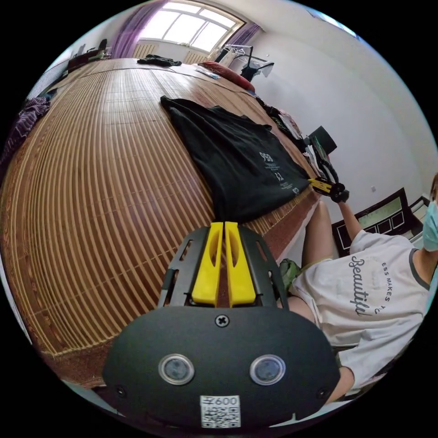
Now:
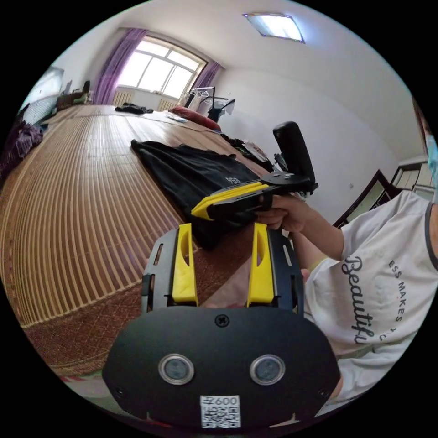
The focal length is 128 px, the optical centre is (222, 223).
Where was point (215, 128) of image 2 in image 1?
[250, 89]
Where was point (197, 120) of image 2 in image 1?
[231, 78]
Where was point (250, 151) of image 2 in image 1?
[286, 125]
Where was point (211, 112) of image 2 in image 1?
[245, 70]
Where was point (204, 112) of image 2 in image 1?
[237, 69]
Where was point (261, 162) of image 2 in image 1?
[295, 140]
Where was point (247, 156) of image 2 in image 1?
[283, 130]
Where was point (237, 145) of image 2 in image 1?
[273, 115]
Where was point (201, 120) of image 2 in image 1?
[235, 78]
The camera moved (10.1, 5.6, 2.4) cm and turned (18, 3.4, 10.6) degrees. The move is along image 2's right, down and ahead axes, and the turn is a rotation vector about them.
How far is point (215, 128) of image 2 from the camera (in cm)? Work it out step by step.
In image 1: (250, 89)
Lens distortion: too large to triangulate
Depth ≈ 217.0 cm
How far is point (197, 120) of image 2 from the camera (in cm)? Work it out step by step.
In image 1: (231, 78)
Lens distortion: too large to triangulate
Depth ≈ 183.7 cm
